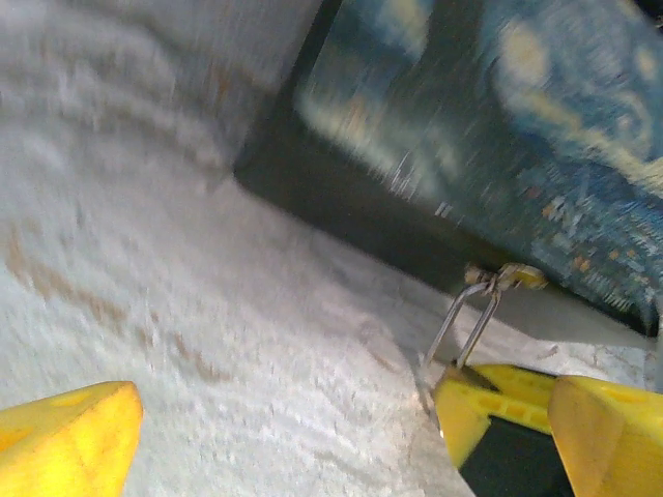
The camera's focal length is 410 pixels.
what is distance of the surface at (578, 328) to the camera
In inches, please. Round it. -> 9 inches.
How far does the camera sit from the surface at (492, 237) in inches? Round it. -> 6 inches.
What depth does the camera see the surface at (115, 457) at in inches? Round it. -> 3 inches.
Which of the surface at (364, 115) and the surface at (511, 378) is the camera farther from? -> The surface at (511, 378).
